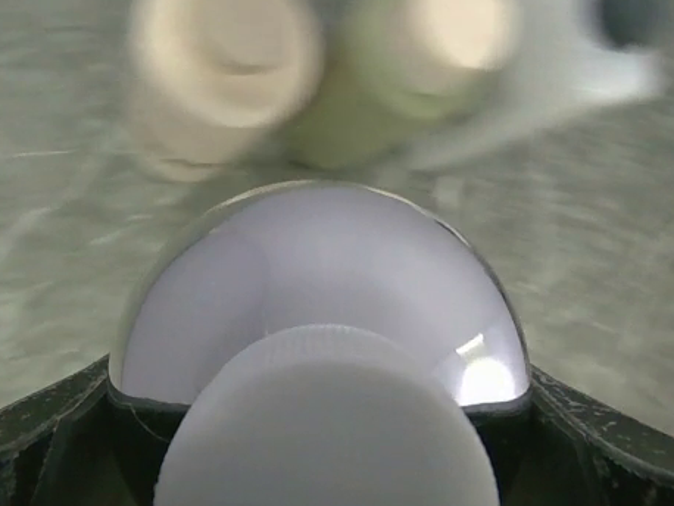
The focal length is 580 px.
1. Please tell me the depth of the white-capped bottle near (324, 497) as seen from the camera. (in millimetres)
approximately 74 millimetres
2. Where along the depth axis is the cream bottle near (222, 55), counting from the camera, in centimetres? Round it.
approximately 20 centimetres
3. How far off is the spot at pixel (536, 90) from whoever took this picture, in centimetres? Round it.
approximately 28 centimetres
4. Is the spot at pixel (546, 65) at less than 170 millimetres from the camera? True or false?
false
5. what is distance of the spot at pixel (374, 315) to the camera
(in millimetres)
approximately 94 millimetres
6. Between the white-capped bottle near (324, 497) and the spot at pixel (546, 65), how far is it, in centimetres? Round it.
approximately 25 centimetres
